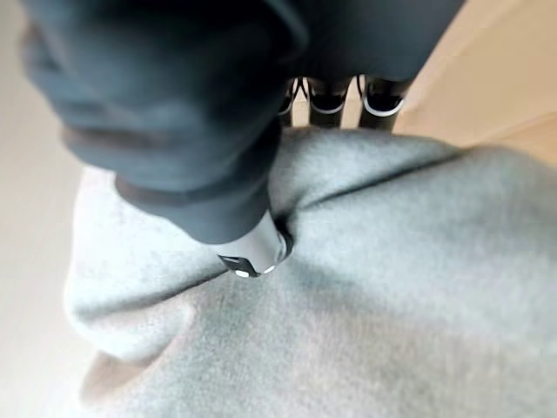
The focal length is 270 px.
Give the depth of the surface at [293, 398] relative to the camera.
Maybe 10.3 centimeters.
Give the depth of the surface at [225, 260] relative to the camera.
Maybe 9.9 centimeters.
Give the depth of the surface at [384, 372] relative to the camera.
Maybe 10.0 centimeters.
